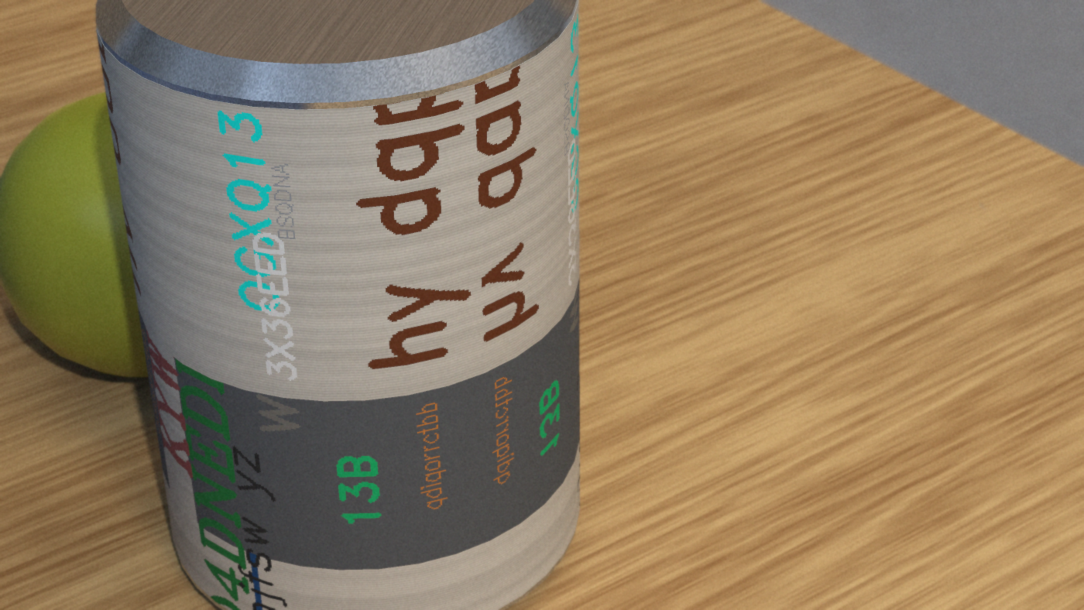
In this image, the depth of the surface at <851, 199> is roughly 457 mm.
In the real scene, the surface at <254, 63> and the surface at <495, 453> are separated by 78 mm, point to point.
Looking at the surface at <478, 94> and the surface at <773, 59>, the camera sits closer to the surface at <478, 94>.
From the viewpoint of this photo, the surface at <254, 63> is 275 mm away.
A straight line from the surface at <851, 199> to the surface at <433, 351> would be 184 mm long.
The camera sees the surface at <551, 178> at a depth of 302 mm.
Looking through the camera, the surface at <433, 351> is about 299 mm away.
